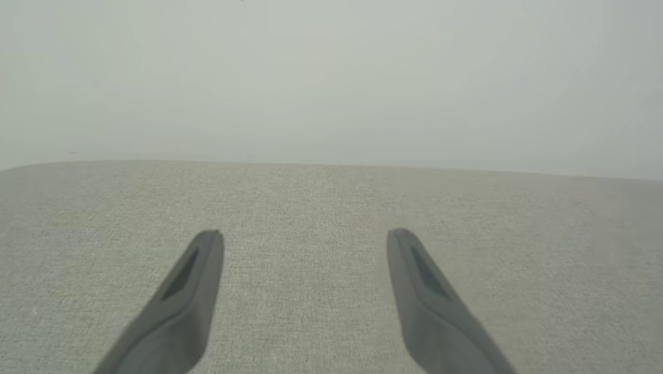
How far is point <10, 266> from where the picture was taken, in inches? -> 11.5 inches
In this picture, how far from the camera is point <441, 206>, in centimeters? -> 39.9 centimeters
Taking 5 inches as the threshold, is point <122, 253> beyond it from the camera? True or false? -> true
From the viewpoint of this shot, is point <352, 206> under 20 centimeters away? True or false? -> false
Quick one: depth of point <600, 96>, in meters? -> 0.634 meters
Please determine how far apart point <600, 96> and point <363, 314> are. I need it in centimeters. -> 57.5 centimeters
